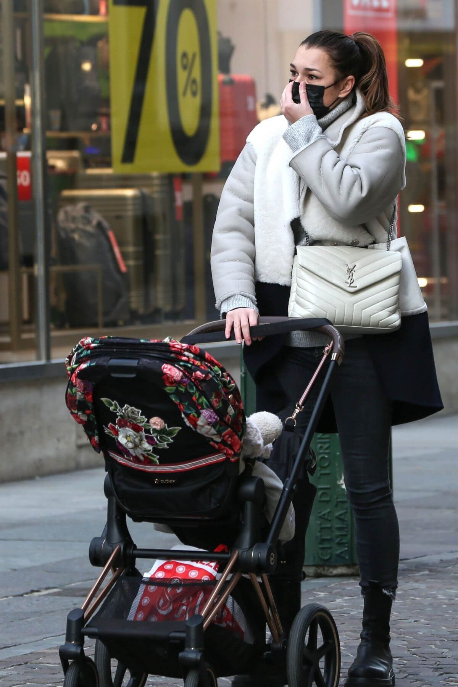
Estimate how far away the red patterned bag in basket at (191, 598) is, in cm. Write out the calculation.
Endpoints: (128, 613), (250, 635)
True span ≈ 33.6 cm
Apparent span = √((250 - 128)² + (635 - 613)²) = 124 px
Focal length ≈ 2570 px
Depth = focal length × true span / apparent span = 2570 × 33.6 / 124 = 696.4 cm
